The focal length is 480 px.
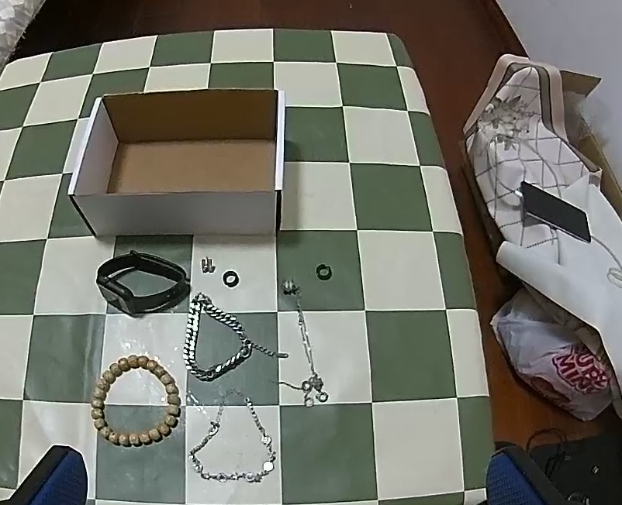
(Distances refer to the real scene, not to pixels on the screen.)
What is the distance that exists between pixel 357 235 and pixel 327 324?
0.094 meters

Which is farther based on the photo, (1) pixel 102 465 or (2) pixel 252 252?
(2) pixel 252 252

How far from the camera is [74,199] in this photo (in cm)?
37.2

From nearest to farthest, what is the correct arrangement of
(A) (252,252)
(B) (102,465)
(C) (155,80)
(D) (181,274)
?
(B) (102,465) < (D) (181,274) < (A) (252,252) < (C) (155,80)

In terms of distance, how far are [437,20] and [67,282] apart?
1.387 metres

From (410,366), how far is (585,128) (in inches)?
32.71

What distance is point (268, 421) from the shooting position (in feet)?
1.196

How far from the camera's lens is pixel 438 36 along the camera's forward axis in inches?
52.04

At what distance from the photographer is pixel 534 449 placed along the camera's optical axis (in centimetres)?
77.4

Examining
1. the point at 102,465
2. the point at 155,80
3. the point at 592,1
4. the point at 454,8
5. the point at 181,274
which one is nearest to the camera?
the point at 102,465

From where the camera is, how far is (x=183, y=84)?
0.529 meters

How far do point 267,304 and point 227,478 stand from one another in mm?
151

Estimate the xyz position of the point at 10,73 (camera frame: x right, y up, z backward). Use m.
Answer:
(-0.408, 0.265, -0.537)

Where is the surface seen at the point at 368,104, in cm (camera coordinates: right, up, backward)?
(6.6, 17.1, -53.2)

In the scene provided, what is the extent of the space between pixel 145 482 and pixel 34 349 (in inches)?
6.24

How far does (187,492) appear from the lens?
0.331m

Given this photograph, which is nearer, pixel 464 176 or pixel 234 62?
pixel 234 62

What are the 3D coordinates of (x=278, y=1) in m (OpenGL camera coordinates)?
(-0.091, 0.778, -1.330)

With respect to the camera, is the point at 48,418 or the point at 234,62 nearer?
the point at 48,418

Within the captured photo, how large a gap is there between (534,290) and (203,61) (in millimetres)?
624

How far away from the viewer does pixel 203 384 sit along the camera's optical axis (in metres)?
0.373

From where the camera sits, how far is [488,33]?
1.372 metres

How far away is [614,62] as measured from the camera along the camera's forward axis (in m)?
0.838
